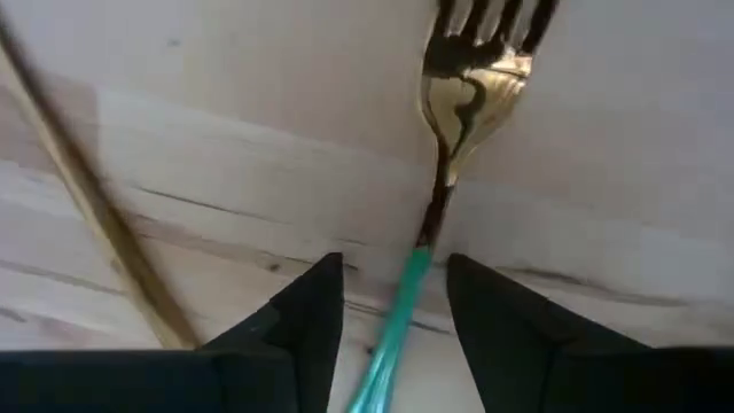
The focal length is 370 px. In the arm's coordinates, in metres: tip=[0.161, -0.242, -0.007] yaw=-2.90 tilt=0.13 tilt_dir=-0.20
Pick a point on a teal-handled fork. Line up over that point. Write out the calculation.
Teal-handled fork: pixel (459, 103)
Spot straight below the gripper: (399, 270)
Offset right in the picture ≈ 0.013 m
Offset up in the picture ≈ 0.047 m
Picture right, in the arm's axes = (cos(yaw), sin(yaw)) = (cos(-2.90), sin(-2.90)) = (-0.971, -0.239)
Picture up, in the arm's axes = (-sin(yaw), cos(yaw)) = (0.239, -0.971)
Move = offset right × picture right + offset up × picture up = 0.013 × (-0.971, -0.239) + 0.047 × (0.239, -0.971) = (-0.001, -0.049) m
Goal = tip + move = (0.161, -0.242) + (-0.001, -0.049) = (0.160, -0.291) m
Distance to move = √((-0.001)² + (-0.049)²) = 0.049 m
Lined up already (within 0.02 m)? 0.049 ≥ 0.02, so no
